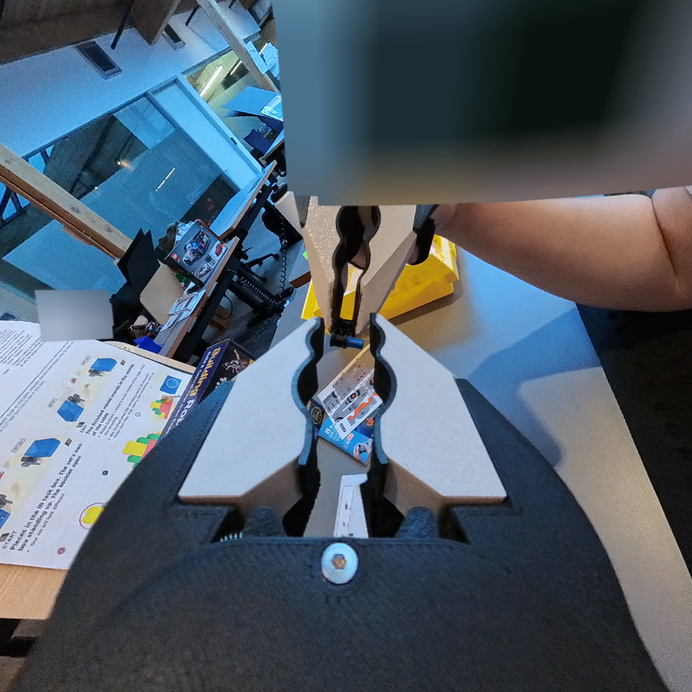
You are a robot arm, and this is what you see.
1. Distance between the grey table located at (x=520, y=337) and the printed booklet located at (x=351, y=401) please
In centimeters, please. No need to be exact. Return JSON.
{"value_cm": 28}
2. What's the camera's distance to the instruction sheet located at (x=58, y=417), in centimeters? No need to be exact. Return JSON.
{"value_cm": 41}
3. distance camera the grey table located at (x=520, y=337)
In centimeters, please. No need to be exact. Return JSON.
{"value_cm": 41}
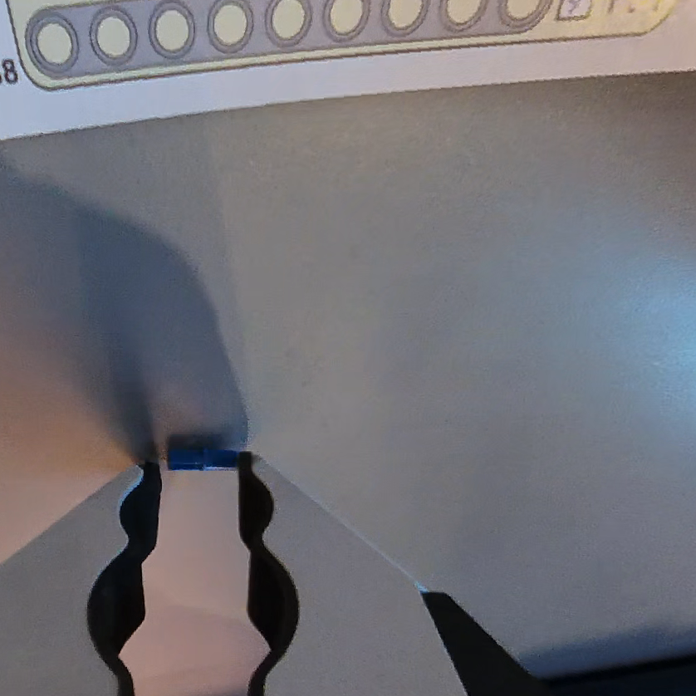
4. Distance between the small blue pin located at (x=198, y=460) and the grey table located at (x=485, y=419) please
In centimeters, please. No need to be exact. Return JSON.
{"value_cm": 7}
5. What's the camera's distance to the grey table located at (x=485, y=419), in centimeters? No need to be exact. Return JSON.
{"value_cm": 17}
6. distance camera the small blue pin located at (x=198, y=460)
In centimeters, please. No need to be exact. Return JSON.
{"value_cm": 14}
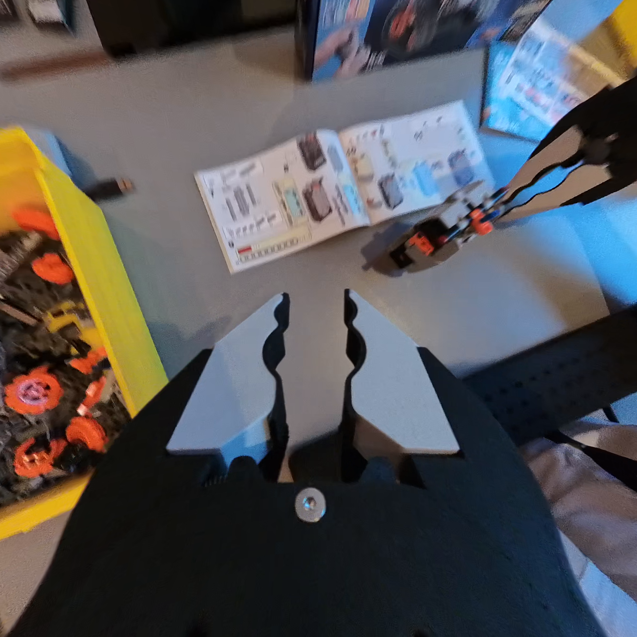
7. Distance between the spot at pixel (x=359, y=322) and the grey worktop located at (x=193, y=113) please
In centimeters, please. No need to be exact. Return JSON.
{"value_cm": 37}
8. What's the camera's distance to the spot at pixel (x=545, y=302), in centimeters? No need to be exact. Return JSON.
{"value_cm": 36}
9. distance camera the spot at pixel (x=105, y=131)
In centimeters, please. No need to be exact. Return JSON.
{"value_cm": 31}
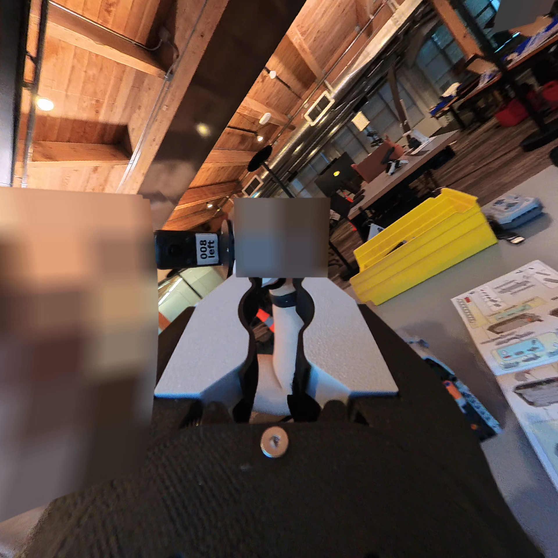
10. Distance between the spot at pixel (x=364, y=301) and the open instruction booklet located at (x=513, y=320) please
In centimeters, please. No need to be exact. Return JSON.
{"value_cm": 30}
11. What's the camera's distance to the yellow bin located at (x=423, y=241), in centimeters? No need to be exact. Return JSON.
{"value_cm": 48}
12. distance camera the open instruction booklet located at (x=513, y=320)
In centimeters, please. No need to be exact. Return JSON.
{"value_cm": 29}
